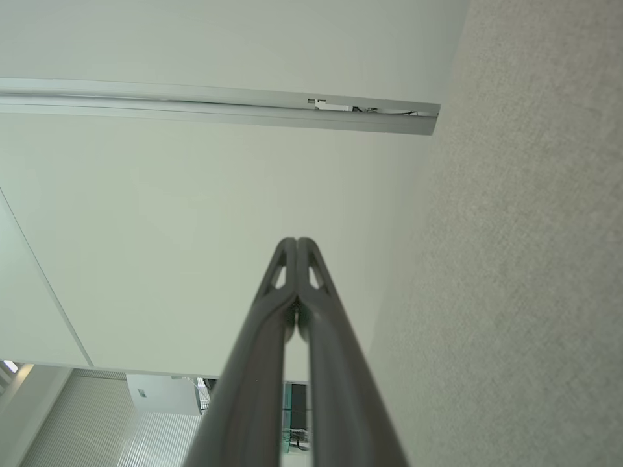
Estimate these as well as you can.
The estimated distance from the surface at (69,89) to the surface at (263,112) is 41.3 cm.
Checking the surface at (263,112) against the surface at (67,299), the farther from the camera turns out to be the surface at (67,299).
Relative to the camera, the surface at (68,297) sits at a depth of 97.9 cm.
From the viewpoint of this photo, the surface at (12,116) is 67.3 cm away.
Depth-wise, the surface at (69,89) exceeds the surface at (614,286) by 49.6 cm.
From the look of it, the surface at (578,17) is 15.9 cm from the camera.
A string stretched from the surface at (578,17) to the surface at (614,286) would measure 13.7 cm.
distance from the surface at (12,116) to the surface at (68,297) is roughly 57.1 cm
